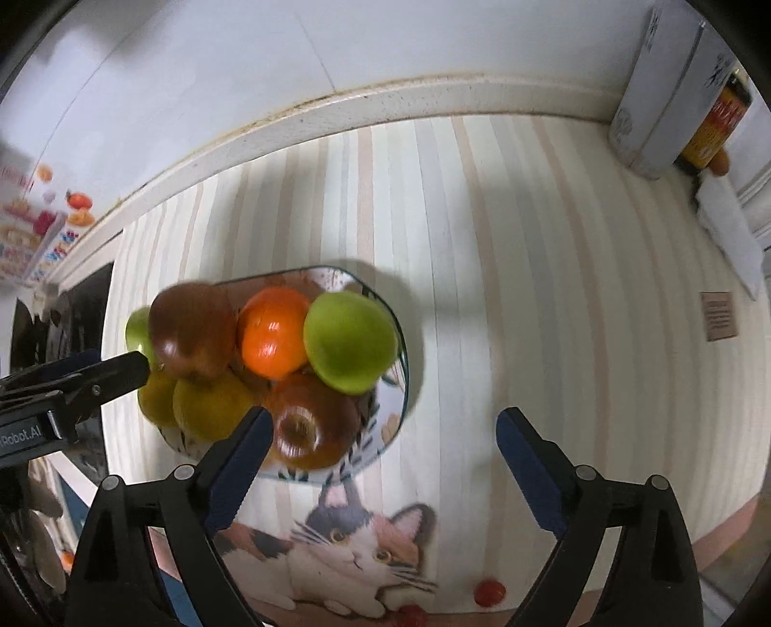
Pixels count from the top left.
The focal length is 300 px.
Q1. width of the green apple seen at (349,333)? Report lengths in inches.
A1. About 2in.

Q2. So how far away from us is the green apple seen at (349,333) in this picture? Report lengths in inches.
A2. 6in or so.

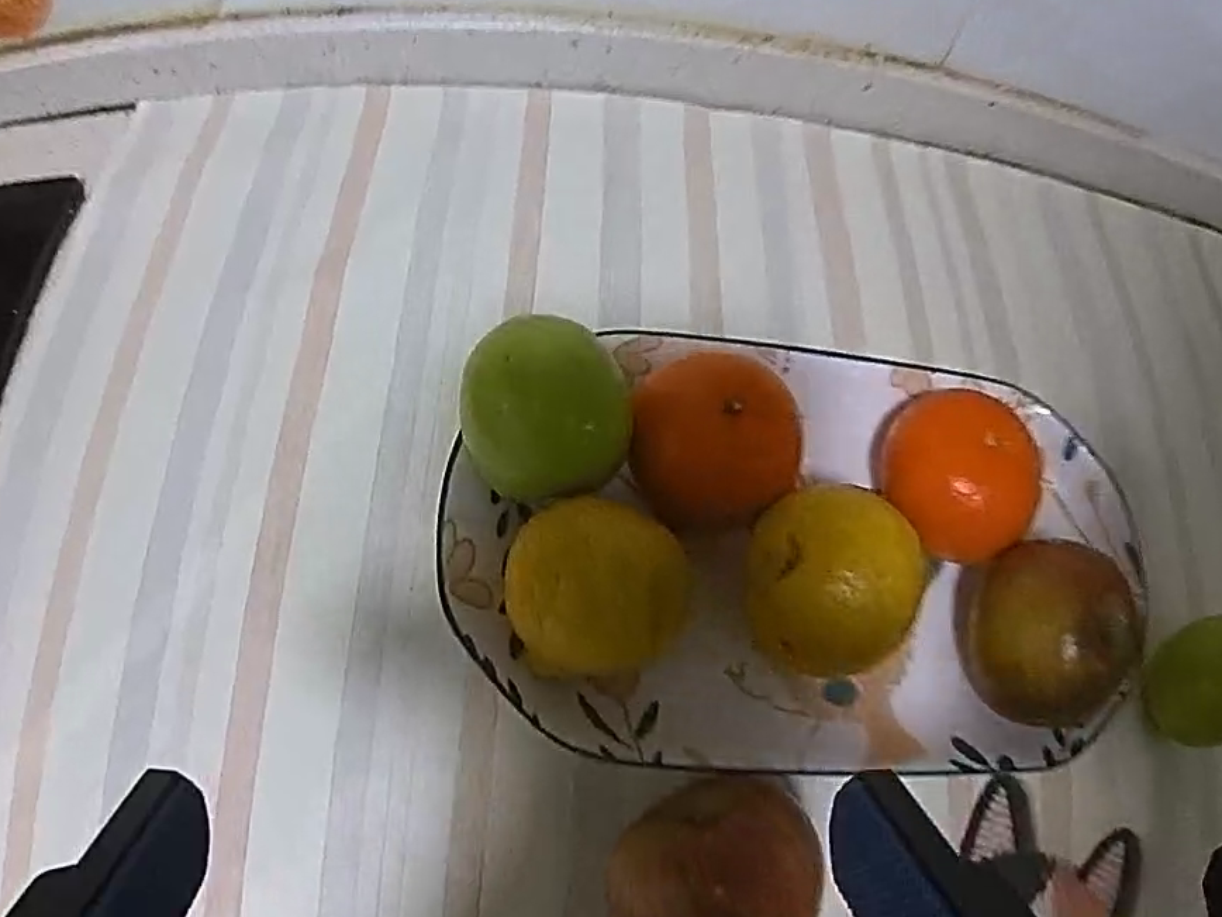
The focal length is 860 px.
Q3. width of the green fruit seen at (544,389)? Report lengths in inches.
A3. About 2in.

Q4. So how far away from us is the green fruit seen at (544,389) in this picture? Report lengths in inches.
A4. 10in or so.

